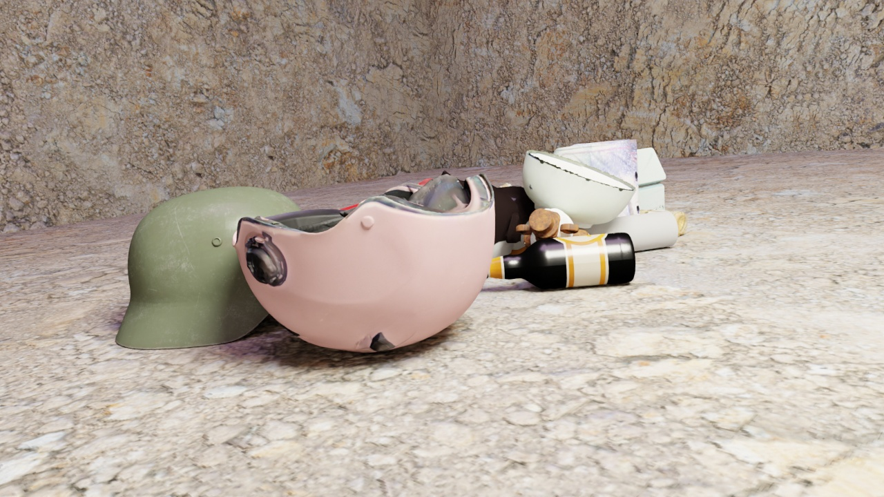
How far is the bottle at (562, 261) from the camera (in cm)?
74.4
